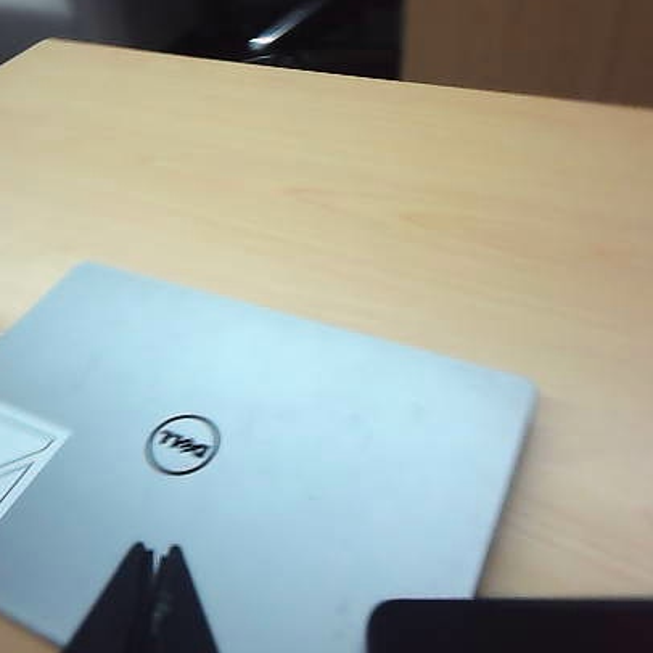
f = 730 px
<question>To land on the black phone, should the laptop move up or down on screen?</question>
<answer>Down.</answer>
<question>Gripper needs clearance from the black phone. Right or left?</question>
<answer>Left.</answer>
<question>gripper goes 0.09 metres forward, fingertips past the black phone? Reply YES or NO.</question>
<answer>NO.</answer>
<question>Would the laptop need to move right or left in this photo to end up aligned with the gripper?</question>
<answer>Left.</answer>
